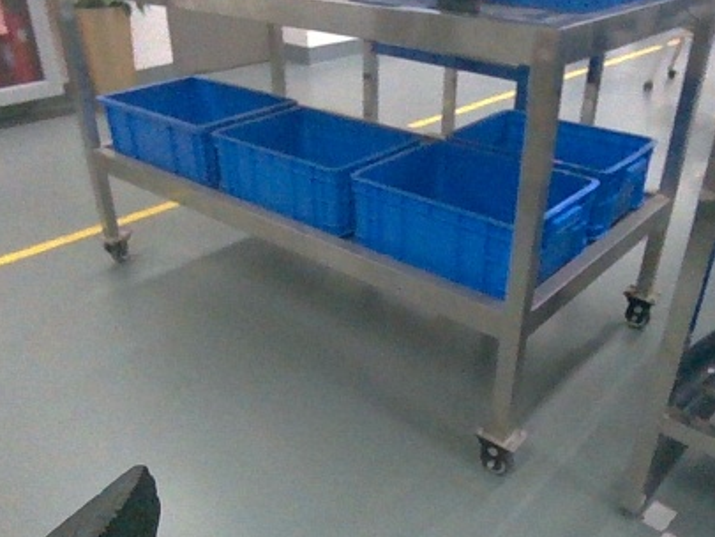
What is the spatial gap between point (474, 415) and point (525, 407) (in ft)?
0.424

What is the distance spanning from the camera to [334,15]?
135.6 cm

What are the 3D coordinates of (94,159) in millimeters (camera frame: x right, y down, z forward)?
(-776, -319, 2185)

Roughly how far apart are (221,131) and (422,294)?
74.1 centimetres

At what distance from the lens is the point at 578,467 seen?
1489 mm

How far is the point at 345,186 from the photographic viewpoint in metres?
1.568

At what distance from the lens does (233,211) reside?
1791mm

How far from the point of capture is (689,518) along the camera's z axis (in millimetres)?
1355

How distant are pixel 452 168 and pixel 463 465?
709 mm

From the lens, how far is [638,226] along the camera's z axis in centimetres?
166.8

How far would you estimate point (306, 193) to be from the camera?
1.640 m

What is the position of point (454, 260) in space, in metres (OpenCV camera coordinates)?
(0.193, -0.014, 1.410)

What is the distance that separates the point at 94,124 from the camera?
215.0 cm

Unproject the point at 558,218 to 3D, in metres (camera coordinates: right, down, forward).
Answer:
(0.387, -0.096, 1.365)

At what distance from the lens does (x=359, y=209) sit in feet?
5.057
